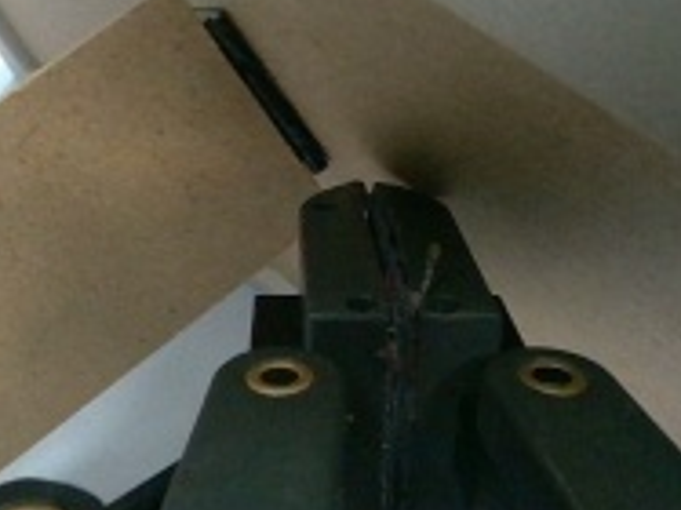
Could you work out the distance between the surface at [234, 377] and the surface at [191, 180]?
Roughly 0.075 metres in a straight line.
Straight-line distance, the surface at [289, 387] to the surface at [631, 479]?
Close to 0.029 metres.
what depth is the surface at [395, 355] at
Somewhere near 0.082 metres.
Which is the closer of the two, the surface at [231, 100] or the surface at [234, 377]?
Going with the surface at [234, 377].
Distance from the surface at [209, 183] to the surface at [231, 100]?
My estimate is 0.016 metres.
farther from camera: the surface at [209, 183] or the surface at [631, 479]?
It would be the surface at [209, 183].
